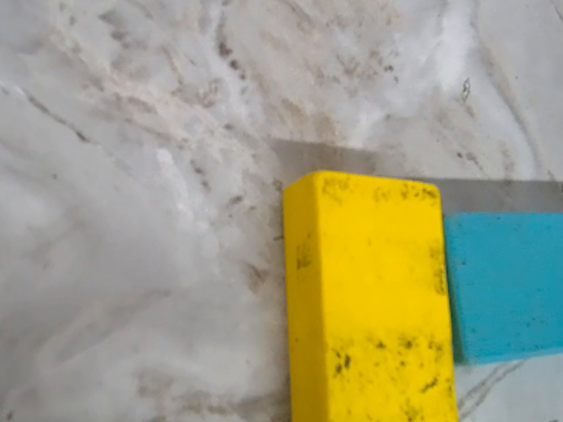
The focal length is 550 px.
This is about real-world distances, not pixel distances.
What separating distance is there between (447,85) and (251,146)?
0.06 m

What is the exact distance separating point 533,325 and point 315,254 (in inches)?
2.08

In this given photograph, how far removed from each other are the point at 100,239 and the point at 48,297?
1.4 centimetres

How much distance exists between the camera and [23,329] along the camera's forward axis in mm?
87

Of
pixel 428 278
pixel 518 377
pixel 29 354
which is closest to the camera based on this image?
pixel 29 354

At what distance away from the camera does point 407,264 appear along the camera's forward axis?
0.11 meters

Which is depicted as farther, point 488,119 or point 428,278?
point 488,119

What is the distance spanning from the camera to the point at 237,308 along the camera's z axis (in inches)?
4.22

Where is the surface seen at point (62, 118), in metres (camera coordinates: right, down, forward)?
(-0.041, -0.016, 0.099)

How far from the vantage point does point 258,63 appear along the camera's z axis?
0.12 metres

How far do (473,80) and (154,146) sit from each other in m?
0.09

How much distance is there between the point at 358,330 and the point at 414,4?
0.277 ft

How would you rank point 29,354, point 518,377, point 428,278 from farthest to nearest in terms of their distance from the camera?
point 518,377 > point 428,278 > point 29,354

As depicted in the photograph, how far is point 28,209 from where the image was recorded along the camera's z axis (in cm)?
9.2

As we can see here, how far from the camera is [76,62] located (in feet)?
0.34

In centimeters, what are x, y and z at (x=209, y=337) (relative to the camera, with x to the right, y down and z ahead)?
(-1.4, 2.3, 10.3)

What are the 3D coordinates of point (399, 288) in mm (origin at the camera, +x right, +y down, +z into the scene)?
(22, 15, 109)

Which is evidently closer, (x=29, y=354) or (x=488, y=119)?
(x=29, y=354)

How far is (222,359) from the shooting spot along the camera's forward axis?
4.06 inches

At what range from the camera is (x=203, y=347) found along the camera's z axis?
0.334 feet

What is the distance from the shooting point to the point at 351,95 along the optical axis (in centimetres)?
13.3

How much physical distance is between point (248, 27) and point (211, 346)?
0.07 metres

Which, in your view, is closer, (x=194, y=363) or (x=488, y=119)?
(x=194, y=363)
